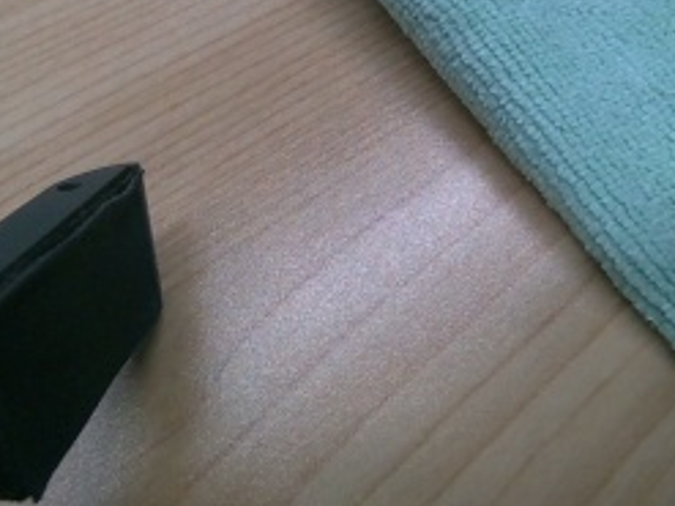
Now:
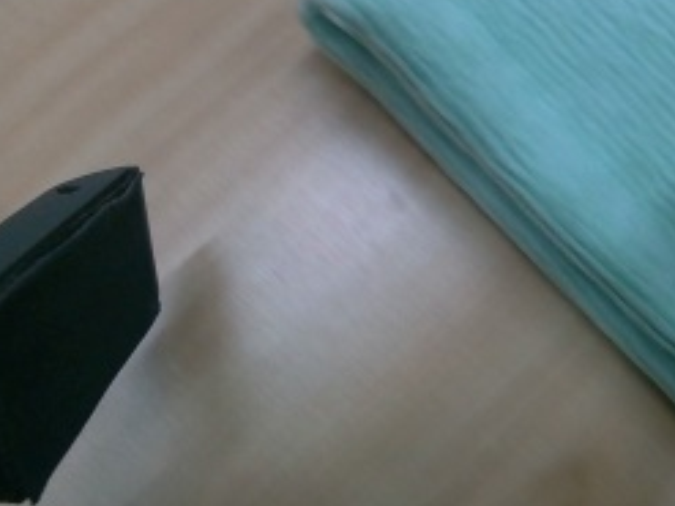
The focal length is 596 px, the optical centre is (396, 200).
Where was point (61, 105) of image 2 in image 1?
[319, 368]
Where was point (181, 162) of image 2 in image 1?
[481, 473]
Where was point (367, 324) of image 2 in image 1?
out of view
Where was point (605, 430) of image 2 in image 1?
out of view
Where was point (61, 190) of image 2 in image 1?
on the gripper
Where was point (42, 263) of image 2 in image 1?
on the gripper
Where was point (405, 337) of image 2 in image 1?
out of view
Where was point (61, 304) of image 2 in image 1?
on the gripper
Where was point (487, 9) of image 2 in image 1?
out of view
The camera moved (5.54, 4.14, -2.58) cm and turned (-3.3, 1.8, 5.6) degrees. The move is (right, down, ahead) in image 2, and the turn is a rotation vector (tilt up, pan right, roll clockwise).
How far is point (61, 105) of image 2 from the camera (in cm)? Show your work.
Match in image 1: (319, 368)
Lens distortion: small
Without the rotation = (319, 368) rotated by (3.3, -1.8, -5.6) degrees = (316, 340)
Shift in x = 316 - 61 = 255 px
Pixels from centre = 316 - 396 = -80 px
Depth = (focal length * move right - pixels from centre * move ahead) / shift = (596 * 5.54 - (-80) * (-2.58)) / 255 = (3301.84 - 206.4) / 255 = 3095.44 / 255 = 12.1 cm
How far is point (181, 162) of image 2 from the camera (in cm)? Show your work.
Match in image 1: (481, 473)
Lens distortion: small
Without the rotation = (481, 473) rotated by (3.3, -1.8, -5.6) degrees = (484, 423)
Shift in x = 484 - 181 = 303 px
Pixels from centre = 484 - 396 = 88 px
Depth = (focal length * move right - pixels from centre * move ahead) / shift = (596 * 5.54 - 88 * (-2.58)) / 303 = (3301.84 - (-227.04)) / 303 = 3528.88 / 303 = 11.6 cm
